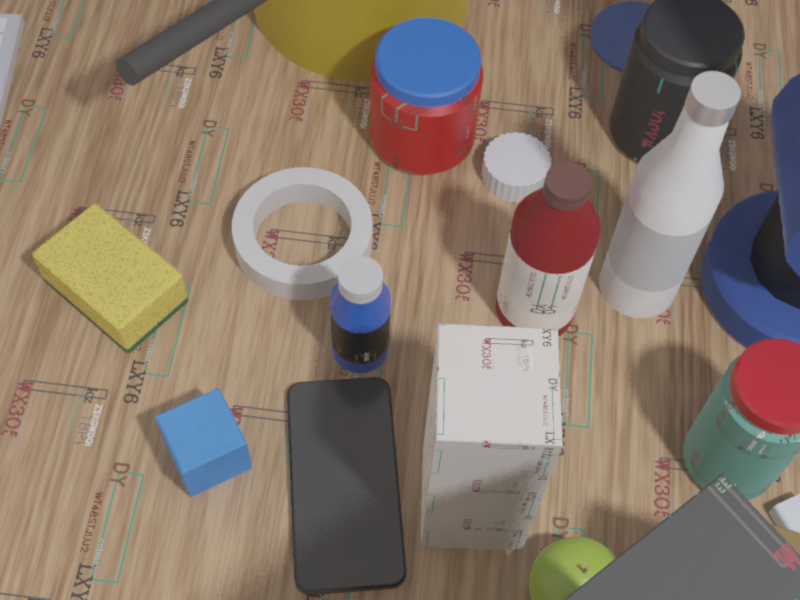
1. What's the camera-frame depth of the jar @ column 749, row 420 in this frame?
Approximately 72.1 cm.
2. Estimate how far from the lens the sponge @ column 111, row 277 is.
I'd estimate 84.8 cm.
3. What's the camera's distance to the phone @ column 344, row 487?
Somewhere near 80.6 cm.
